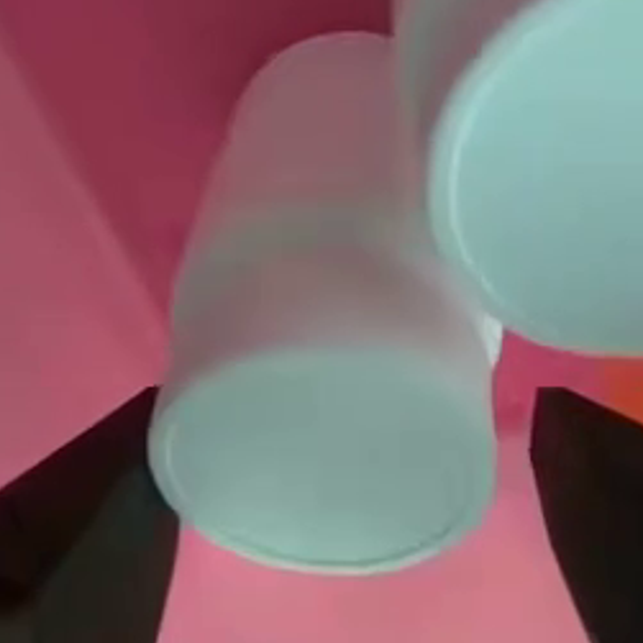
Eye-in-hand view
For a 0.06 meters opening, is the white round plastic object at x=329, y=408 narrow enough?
Yes.
